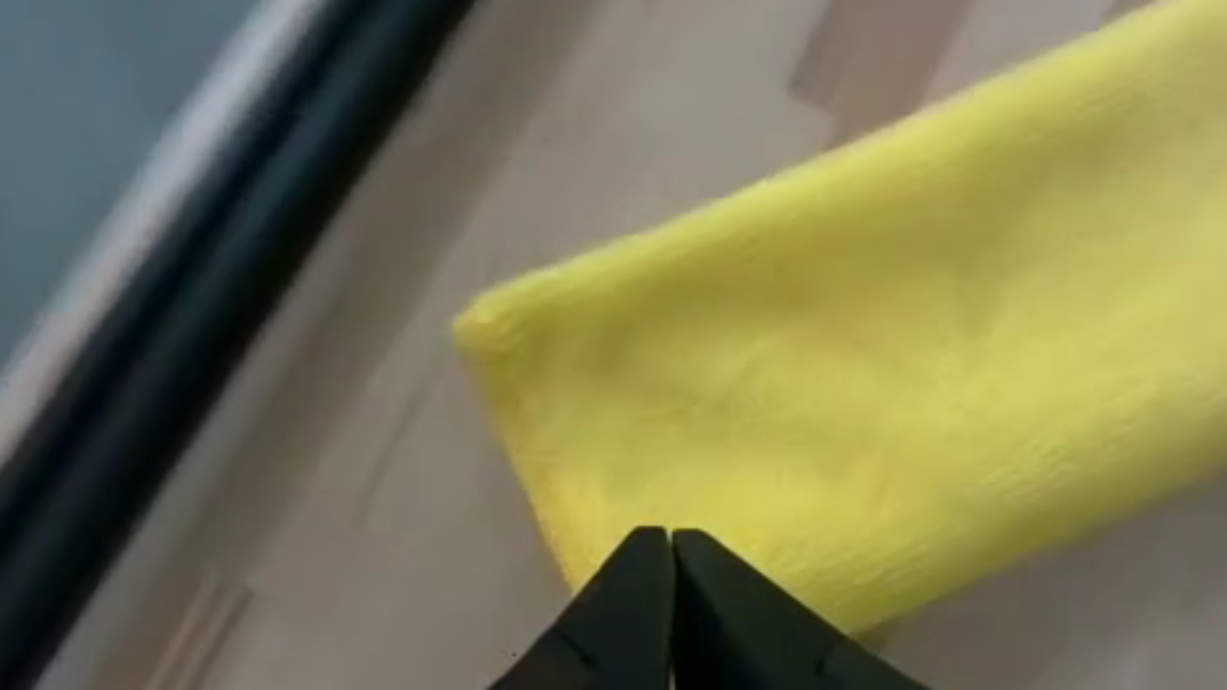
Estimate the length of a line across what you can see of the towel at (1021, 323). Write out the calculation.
Actual span: about 7.7 cm
Endpoints: (929, 109), (1106, 518)
Span in pixels = sqrt((1106 - 929)^2 + (518 - 109)^2) = 446 px
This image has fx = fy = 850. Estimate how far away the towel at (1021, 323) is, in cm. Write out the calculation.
Depth = focal length * actual span / span in pixels = 850 * 7.7 / 446 = 14.7 cm
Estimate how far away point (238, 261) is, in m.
0.162
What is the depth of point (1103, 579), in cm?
15.6
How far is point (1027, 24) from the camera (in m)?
0.177
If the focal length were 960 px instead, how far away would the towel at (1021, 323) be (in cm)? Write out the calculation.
Depth = focal length * actual span / span in pixels = 960 * 7.7 / 446 = 16.6 cm
